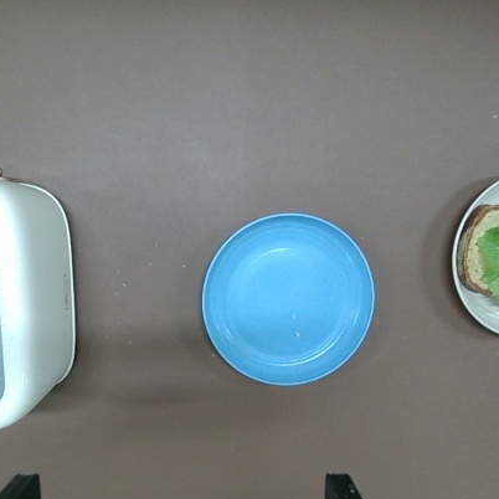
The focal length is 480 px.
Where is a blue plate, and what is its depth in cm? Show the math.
Pixel: (289, 283)
Edges: (202, 299), (374, 299)
Size in the image = 374 - 202 = 172 px
Real size: about 19.8 cm
Depth = focal length * real size / size in the image = 480 * 19.8 / 172 = 55.3 cm
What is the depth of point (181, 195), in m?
0.550
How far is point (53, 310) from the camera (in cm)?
47.2
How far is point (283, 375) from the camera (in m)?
0.569
